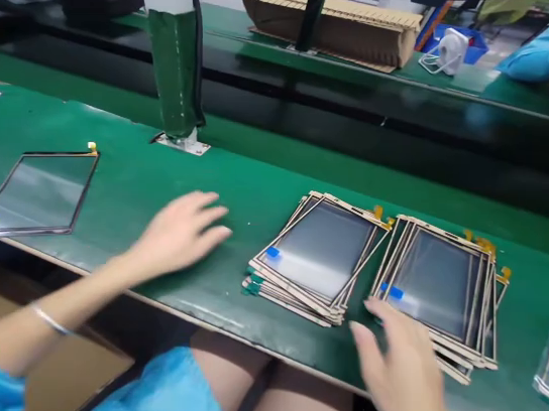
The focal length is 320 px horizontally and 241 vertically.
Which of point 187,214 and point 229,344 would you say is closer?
point 187,214

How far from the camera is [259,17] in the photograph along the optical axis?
3.140 feet

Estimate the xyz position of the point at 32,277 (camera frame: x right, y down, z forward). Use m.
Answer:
(-0.624, 0.237, 0.852)

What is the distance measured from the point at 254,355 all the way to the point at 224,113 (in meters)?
1.477

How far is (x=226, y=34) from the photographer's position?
1026 millimetres

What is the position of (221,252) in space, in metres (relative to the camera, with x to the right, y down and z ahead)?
(-0.076, 0.084, 0.473)

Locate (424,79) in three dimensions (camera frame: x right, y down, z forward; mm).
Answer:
(490, -547, 995)

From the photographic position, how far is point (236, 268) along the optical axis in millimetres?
457

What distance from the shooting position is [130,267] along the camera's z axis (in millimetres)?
348

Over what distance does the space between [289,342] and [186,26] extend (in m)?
0.513

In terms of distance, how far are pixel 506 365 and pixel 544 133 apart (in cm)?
88.5

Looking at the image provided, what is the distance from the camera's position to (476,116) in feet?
3.254

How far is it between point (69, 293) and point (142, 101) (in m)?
0.579

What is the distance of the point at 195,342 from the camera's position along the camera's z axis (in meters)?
0.505

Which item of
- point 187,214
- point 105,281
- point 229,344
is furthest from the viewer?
point 229,344

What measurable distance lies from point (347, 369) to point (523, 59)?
1333mm

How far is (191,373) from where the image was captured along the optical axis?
1.549 feet

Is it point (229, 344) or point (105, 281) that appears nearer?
point (105, 281)

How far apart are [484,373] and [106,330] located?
0.922 m

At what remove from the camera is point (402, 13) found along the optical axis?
0.899 meters

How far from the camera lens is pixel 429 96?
107.4cm

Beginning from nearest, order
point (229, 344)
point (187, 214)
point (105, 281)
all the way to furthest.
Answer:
point (105, 281)
point (187, 214)
point (229, 344)
